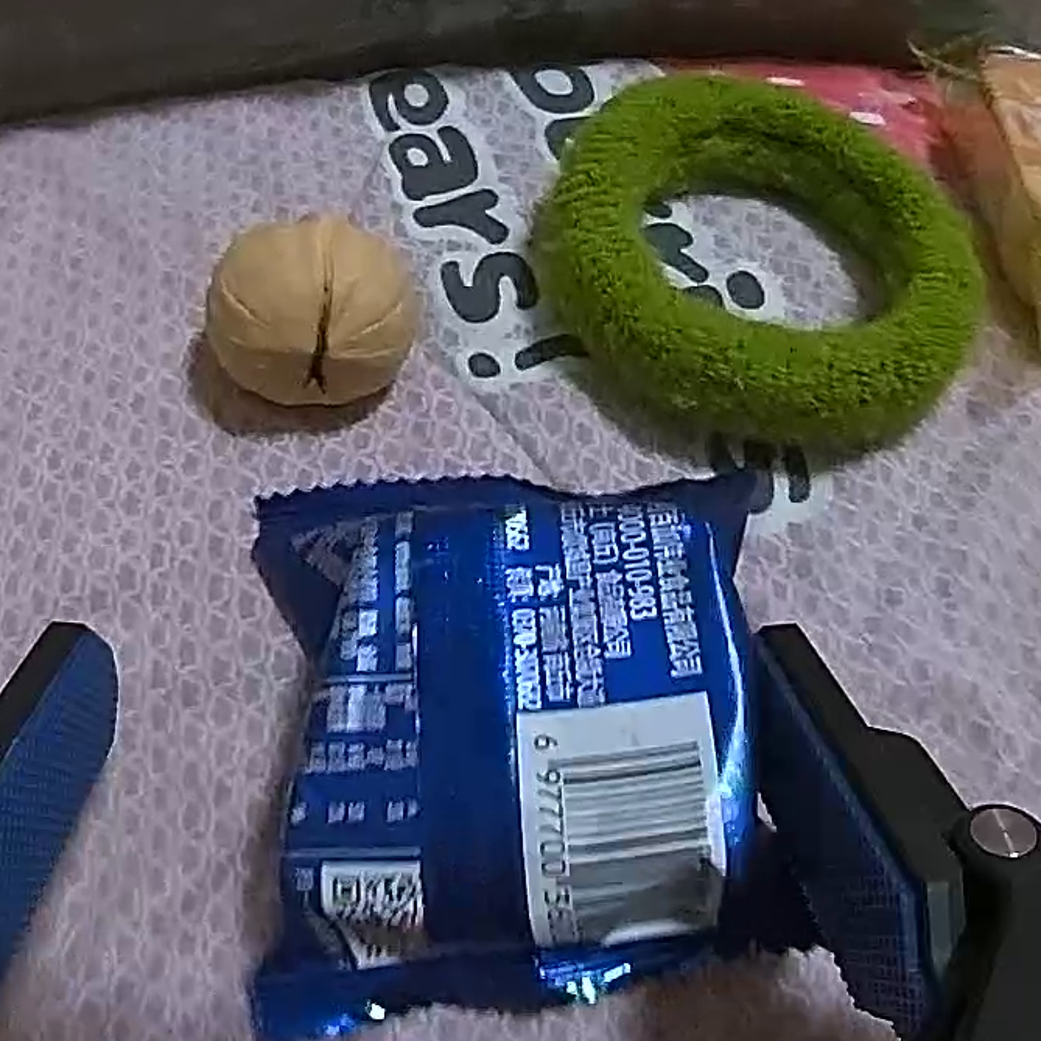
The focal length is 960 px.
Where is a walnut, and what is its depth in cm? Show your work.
Pixel: (308, 324)
Edges: (203, 312), (422, 312)
Apparent size = 422 − 203 = 219 px
Actual size ≈ 3.4 cm
Distance from the camera = focal length × actual size ÷ apparent size = 960 × 3.4 ÷ 219 = 14.9 cm
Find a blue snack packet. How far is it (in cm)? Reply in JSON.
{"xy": [528, 744], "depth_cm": 10.2}
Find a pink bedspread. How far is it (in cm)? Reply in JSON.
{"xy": [73, 313], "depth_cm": 16.3}
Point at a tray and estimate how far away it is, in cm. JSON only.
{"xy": [452, 28], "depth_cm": 19.6}
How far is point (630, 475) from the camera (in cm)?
14.6
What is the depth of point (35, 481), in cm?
14.3
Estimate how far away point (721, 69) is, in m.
0.204
